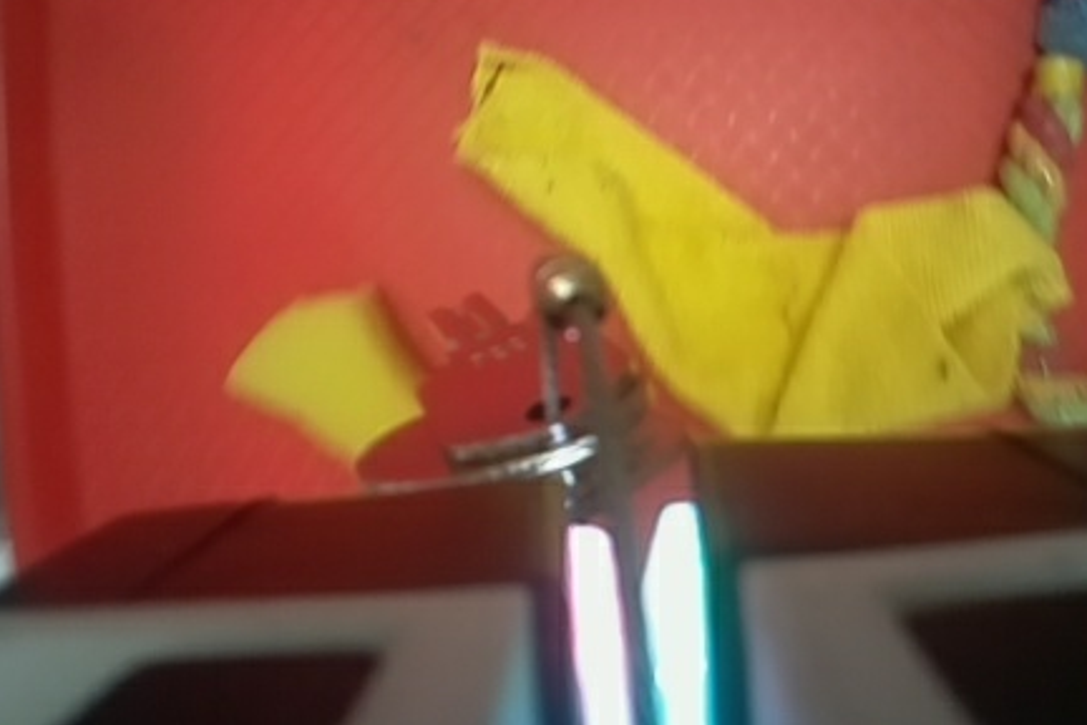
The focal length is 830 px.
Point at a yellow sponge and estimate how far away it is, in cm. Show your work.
Location: (325, 368)
Opposite edges: (281, 310), (374, 445)
Apparent size = √((374 - 281)² + (445 - 310)²) = 164 px
Physical size ≈ 4.3 cm
Distance = focal length × physical size / apparent size = 830 × 4.3 / 164 = 21.8 cm
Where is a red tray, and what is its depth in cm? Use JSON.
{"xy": [205, 16], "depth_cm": 25.4}
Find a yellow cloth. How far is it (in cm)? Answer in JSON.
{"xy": [730, 283], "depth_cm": 22.3}
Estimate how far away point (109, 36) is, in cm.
25.7
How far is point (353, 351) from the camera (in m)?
0.219
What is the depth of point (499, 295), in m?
0.247
